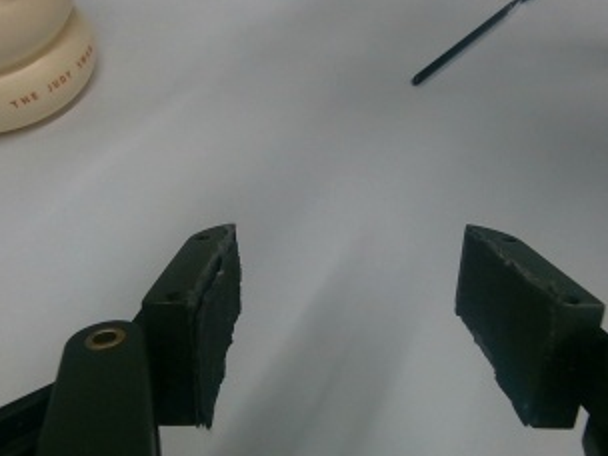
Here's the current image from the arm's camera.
pixel x=493, y=289 distance from viewpoint = 8.7 centimetres
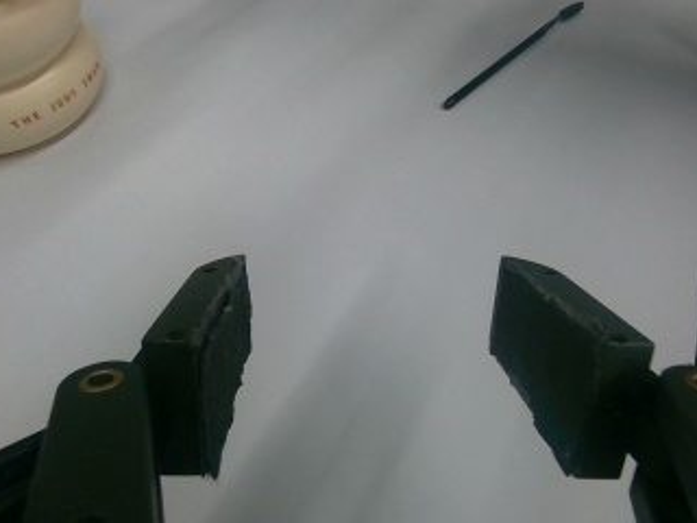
pixel x=390, y=467 distance from viewpoint = 16.3 centimetres
